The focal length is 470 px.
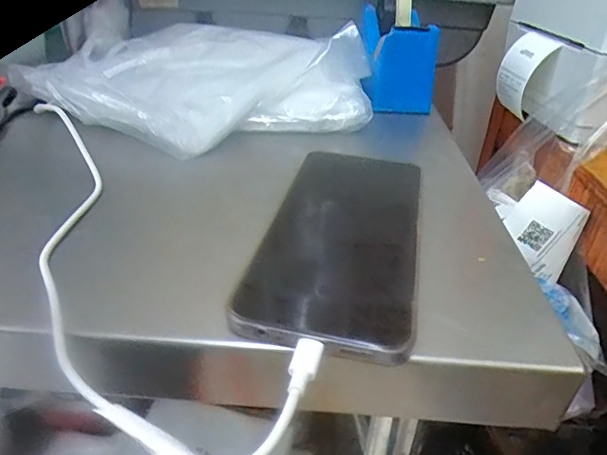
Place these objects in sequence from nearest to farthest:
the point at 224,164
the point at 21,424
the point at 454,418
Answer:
the point at 454,418 → the point at 224,164 → the point at 21,424

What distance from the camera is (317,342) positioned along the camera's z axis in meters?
0.187

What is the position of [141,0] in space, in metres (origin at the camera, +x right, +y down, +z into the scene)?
(-0.199, -0.279, 0.576)

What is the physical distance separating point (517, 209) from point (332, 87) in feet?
0.605

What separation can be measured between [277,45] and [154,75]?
0.129 m

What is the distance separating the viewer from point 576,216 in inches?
14.96

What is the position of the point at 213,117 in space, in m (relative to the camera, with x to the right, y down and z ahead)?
(-0.069, -0.085, 0.361)

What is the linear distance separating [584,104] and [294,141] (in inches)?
10.25

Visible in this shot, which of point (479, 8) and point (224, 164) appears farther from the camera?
point (479, 8)

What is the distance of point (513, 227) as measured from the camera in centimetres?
38.9

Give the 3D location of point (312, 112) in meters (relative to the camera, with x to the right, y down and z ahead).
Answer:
(0.008, -0.096, 0.395)

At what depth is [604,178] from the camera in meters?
0.393

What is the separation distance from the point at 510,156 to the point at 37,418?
0.791m

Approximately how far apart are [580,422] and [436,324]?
78.4 cm

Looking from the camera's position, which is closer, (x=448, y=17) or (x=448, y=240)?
(x=448, y=240)

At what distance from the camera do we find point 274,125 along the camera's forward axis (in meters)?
0.389

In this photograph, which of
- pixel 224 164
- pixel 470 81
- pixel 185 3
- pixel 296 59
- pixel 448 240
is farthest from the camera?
pixel 470 81

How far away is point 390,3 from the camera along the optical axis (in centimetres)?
49.1

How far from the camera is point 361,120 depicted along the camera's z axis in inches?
15.47

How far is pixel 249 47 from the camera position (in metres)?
0.470

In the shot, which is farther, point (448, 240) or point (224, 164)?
point (224, 164)

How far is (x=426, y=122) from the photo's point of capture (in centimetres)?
44.6

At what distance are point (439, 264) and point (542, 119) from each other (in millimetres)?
306
